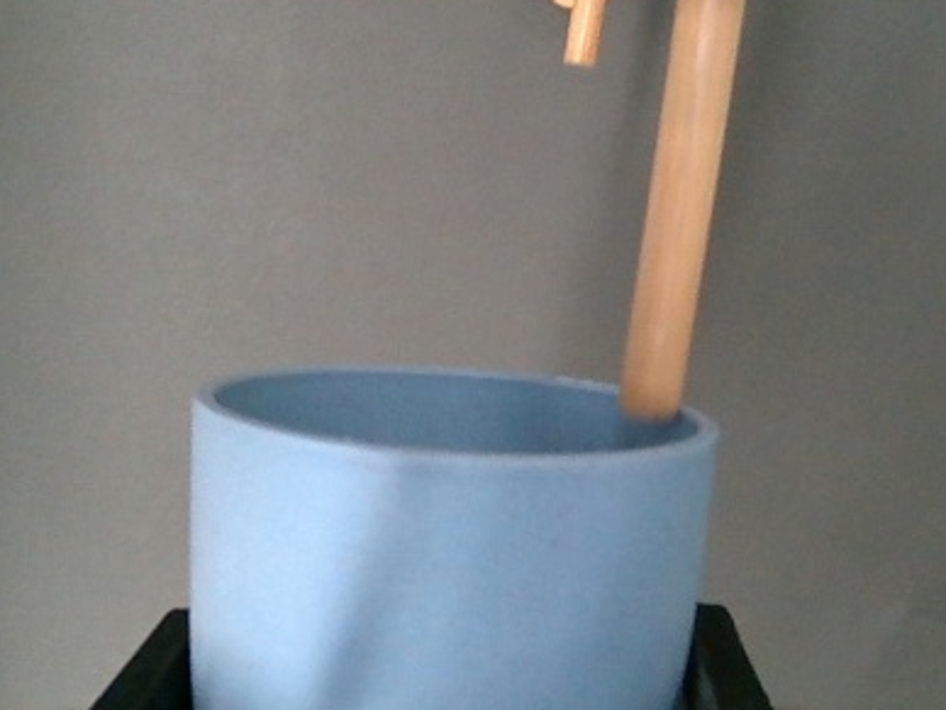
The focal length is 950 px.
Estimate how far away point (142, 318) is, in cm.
55.8
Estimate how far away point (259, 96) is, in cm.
48.1
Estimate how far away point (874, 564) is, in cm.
64.1
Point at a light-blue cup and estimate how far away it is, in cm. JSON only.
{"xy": [447, 562], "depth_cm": 10.6}
